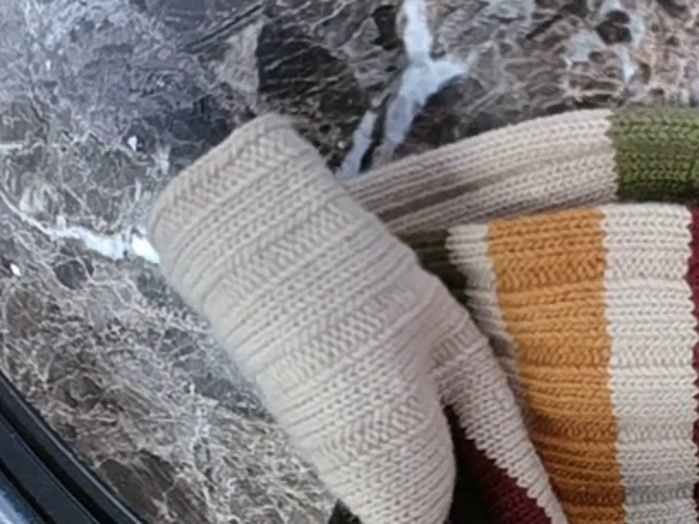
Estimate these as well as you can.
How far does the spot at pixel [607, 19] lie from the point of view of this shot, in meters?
Roughly 0.081 meters.
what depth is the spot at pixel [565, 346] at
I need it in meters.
Roughly 0.078 meters from the viewpoint.
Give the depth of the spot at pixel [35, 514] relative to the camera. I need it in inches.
Its depth is about 7.4 inches.
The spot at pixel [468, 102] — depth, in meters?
0.094 meters.
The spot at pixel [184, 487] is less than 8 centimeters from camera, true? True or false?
False
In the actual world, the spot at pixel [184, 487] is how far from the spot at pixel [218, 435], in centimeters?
Best guess: 2.3 centimeters.
